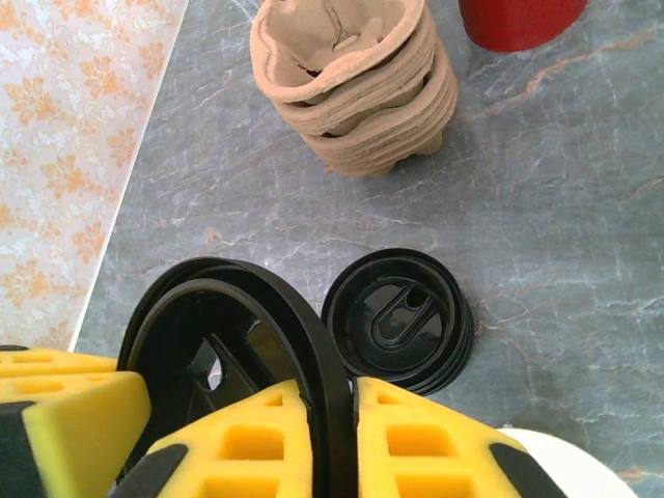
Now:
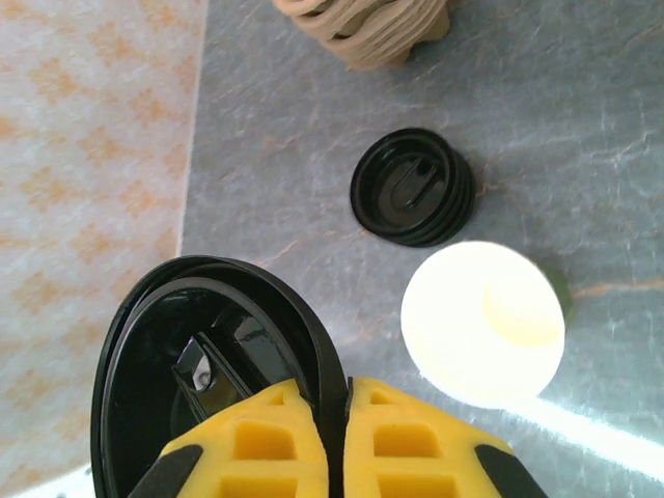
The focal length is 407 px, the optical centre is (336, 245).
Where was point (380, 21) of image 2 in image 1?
[380, 125]
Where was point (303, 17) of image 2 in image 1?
[290, 105]
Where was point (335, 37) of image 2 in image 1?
[324, 135]
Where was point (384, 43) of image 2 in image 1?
[379, 149]
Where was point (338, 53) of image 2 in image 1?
[322, 152]
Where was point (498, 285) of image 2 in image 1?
hidden
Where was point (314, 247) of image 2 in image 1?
hidden
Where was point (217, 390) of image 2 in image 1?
moved
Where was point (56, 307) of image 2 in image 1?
out of view
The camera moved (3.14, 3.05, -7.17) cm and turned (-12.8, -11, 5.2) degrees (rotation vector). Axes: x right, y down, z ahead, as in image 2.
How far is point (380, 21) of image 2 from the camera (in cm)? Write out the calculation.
Same point in image 1: (380, 125)
Lens distortion: small
With the camera's turn undone = (380, 125) rotated by (12.8, 11, -5.2) degrees = (453, 2)
Parallax in x = 453 - 380 = 73 px
Pixels from centre = 453 - 336 = 117 px
Depth = (focal length × move right - pixels from centre × move ahead) / parallax = (407 × 3.14 - 117 × (-7.17)) / 73 = (1277.98 - (-838.89)) / 73 = 2116.87 / 73 = 29.0 cm
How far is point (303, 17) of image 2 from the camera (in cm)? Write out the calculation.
Same point in image 1: (290, 105)
Lens distortion: small
With the camera's turn undone = (290, 105) rotated by (12.8, 11, -5.2) degrees = (350, -4)
Parallax in x = 350 - 303 = 47 px
Pixels from centre = 350 - 336 = 14 px
Depth = (focal length × move right - pixels from centre × move ahead) / parallax = (407 × 3.14 - 14 × (-7.17)) / 47 = (1277.98 - (-100.38)) / 47 = 1378.36 / 47 = 29.3 cm
